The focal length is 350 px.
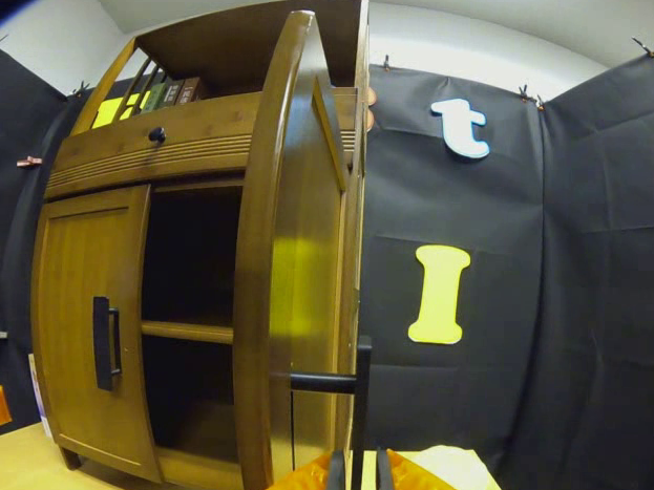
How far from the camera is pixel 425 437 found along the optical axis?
2.868 feet

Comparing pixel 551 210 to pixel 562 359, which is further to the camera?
pixel 551 210

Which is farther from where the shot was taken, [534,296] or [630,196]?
[534,296]

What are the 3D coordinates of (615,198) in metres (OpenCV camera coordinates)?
(0.763, -0.192, 0.655)

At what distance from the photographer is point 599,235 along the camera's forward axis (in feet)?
2.303

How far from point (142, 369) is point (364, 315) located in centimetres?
66.2

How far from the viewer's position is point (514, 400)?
2.837ft

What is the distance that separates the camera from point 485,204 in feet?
3.197

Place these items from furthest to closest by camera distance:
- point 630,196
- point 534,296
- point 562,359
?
1. point 534,296
2. point 562,359
3. point 630,196

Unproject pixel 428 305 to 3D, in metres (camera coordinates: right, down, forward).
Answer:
(0.299, 0.198, 0.936)

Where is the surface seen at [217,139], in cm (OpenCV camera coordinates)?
(-15.2, -17.2, 43.3)

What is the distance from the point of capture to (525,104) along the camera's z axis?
1063mm

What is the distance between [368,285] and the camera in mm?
951

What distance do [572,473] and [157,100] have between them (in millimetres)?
1629

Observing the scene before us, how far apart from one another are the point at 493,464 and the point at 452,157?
1.217m

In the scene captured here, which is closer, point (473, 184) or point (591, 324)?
point (591, 324)

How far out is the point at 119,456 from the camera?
371mm

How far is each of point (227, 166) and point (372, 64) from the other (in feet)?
3.420

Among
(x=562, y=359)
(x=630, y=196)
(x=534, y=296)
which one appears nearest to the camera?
(x=630, y=196)

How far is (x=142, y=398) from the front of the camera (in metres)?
0.384

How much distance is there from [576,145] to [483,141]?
12.86 inches

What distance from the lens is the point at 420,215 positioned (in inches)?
38.47

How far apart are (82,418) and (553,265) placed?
1257mm
